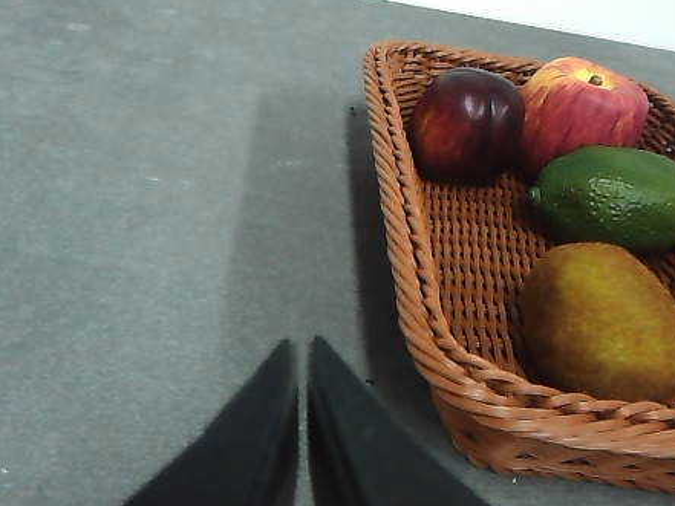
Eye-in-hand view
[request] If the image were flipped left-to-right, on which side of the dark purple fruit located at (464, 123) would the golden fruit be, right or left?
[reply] left
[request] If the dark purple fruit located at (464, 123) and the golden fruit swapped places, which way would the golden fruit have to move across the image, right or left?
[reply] left
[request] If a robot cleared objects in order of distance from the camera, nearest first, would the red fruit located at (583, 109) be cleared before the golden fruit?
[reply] no
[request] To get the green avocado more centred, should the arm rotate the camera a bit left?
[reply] no
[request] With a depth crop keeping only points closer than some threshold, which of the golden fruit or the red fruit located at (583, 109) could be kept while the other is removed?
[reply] the golden fruit
